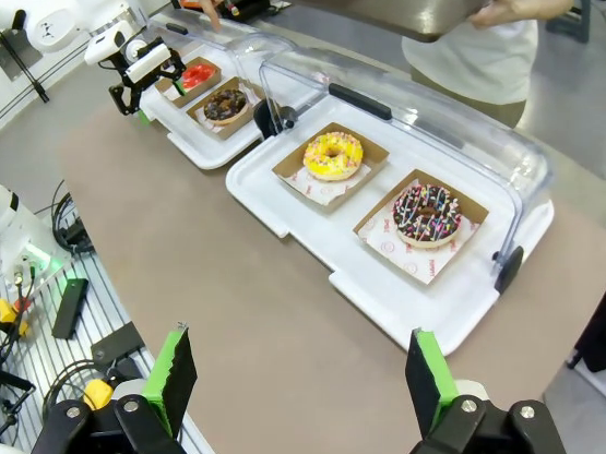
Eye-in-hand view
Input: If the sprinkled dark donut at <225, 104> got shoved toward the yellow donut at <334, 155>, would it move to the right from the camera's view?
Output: Yes.
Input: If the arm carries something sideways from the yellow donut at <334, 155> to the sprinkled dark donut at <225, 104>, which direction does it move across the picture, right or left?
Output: Left.
